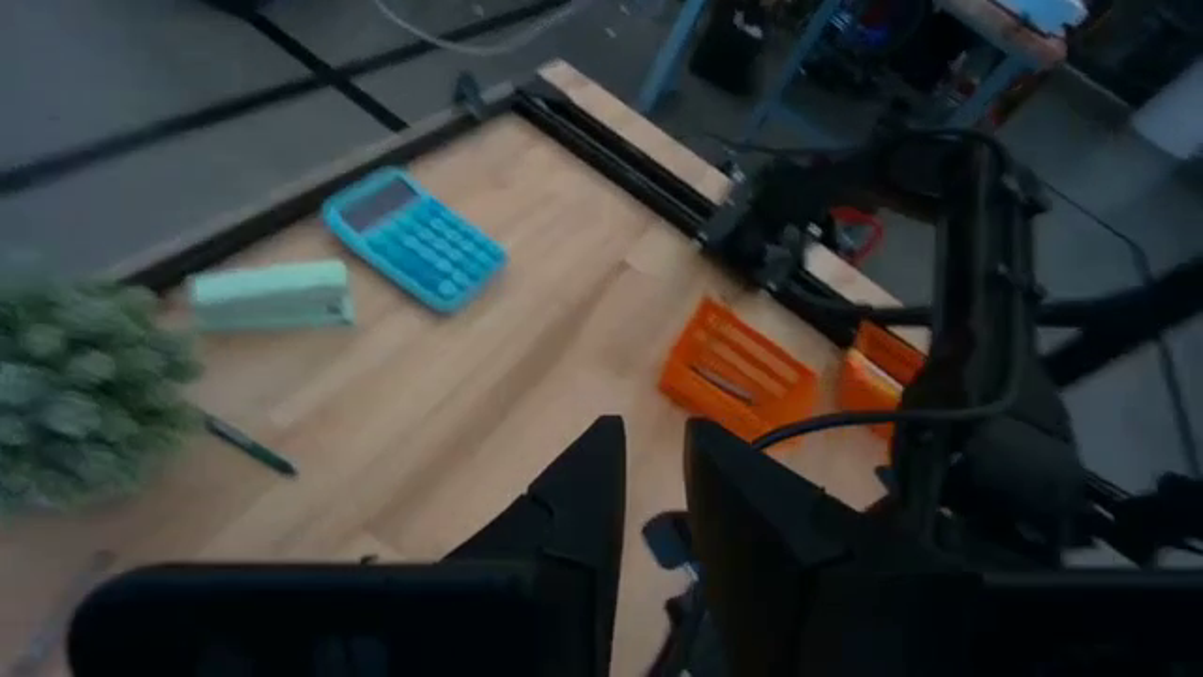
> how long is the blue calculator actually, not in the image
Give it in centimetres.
16.5 cm
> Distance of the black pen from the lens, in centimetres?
44.0 cm
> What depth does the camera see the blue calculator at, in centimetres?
59.3 cm
